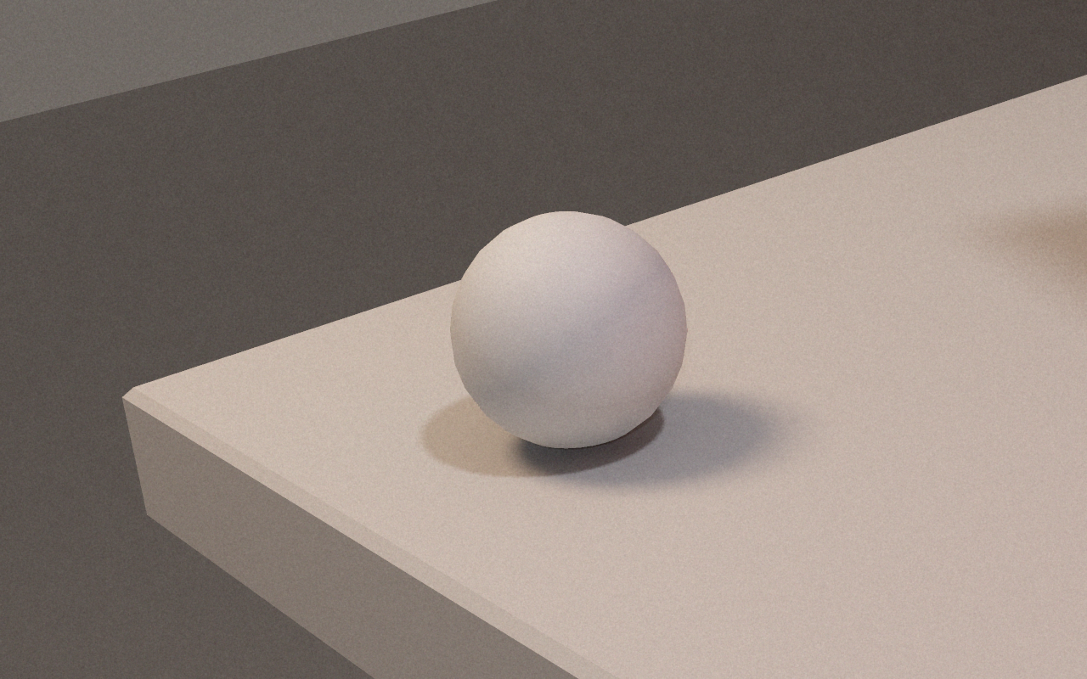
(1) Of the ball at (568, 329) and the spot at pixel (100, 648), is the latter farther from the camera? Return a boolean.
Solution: True
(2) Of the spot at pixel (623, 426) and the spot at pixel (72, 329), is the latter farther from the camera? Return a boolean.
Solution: True
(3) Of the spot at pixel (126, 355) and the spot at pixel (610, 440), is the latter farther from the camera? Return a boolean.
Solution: False
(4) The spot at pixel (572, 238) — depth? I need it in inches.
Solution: 12.4 inches.
